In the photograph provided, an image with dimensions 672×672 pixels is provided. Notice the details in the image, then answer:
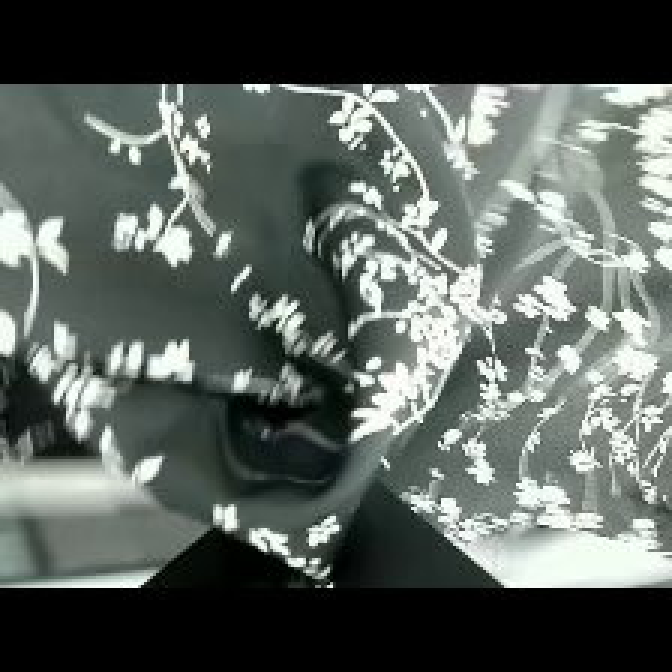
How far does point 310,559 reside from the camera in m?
0.106
